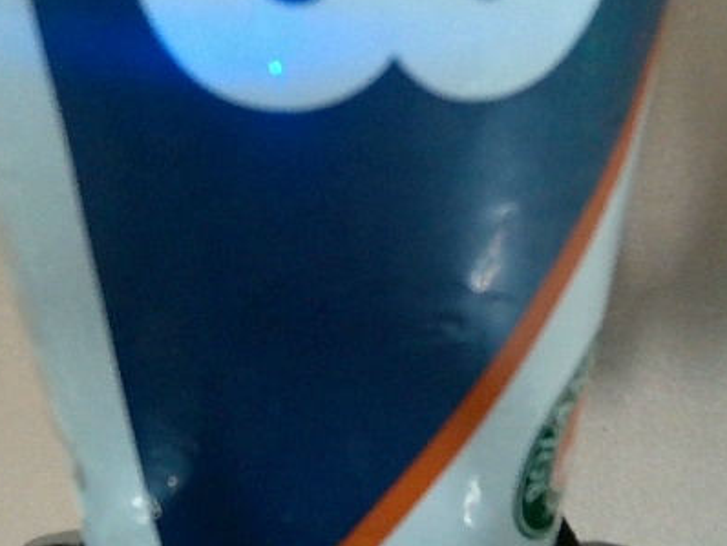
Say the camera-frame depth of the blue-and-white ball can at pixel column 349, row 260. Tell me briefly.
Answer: Approximately 2.4 in.
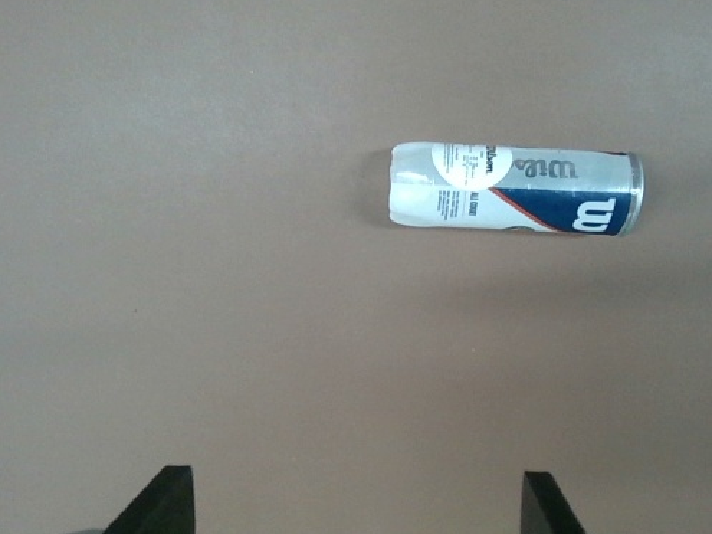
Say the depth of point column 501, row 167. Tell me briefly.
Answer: Approximately 18.5 in.
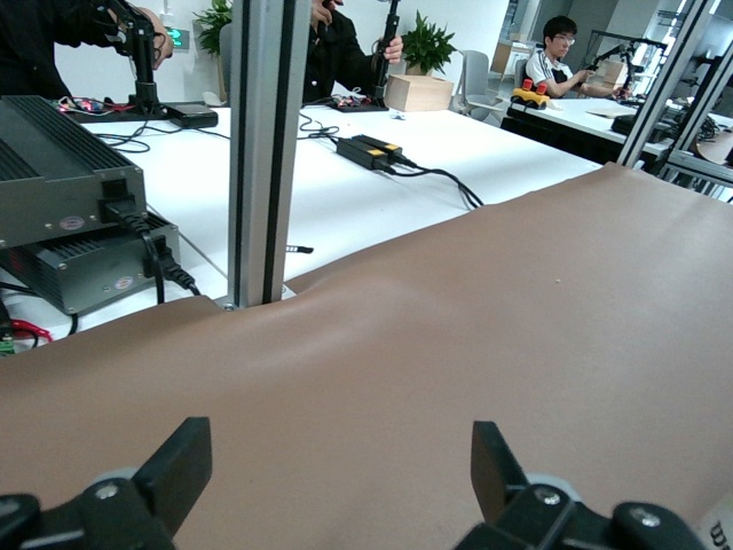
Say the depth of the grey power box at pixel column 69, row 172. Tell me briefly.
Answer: Approximately 14.6 in.
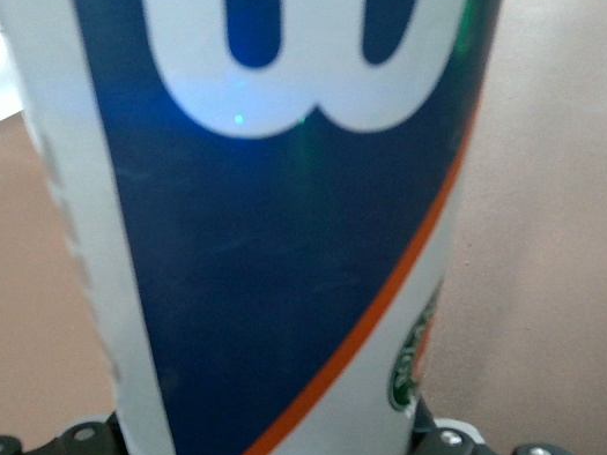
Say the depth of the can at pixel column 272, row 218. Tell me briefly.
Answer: Approximately 2.2 in.
